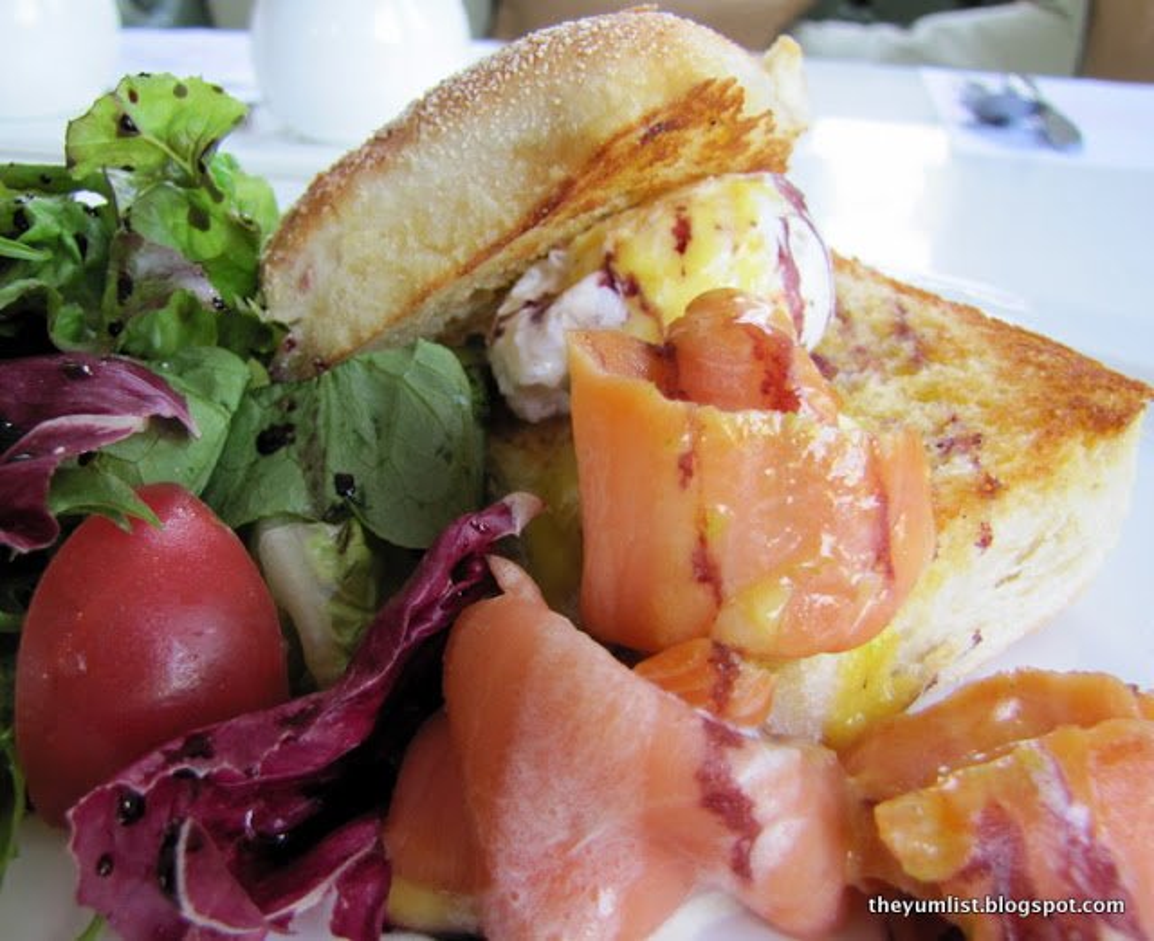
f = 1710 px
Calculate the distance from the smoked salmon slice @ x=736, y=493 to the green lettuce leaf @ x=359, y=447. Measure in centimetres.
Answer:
6.1 centimetres
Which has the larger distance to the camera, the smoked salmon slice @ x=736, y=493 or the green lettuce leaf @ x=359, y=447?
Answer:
the green lettuce leaf
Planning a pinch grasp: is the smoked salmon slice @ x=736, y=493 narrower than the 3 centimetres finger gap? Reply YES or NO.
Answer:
NO
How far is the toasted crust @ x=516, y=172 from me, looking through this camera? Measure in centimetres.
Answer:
23.5 centimetres
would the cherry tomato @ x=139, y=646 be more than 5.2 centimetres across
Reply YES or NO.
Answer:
NO
